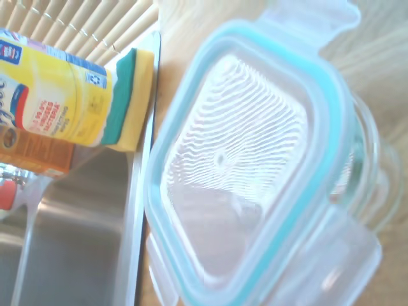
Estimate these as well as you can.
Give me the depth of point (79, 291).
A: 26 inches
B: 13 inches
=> A: 26 inches
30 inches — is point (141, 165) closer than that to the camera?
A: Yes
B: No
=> A: Yes
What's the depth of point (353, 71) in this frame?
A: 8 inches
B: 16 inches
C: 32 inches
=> A: 8 inches
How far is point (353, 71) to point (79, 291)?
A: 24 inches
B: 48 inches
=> A: 24 inches
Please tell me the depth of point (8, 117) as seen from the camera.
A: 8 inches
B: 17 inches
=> B: 17 inches
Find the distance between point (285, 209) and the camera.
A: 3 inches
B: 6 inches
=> B: 6 inches
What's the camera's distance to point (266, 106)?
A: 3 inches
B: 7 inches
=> B: 7 inches
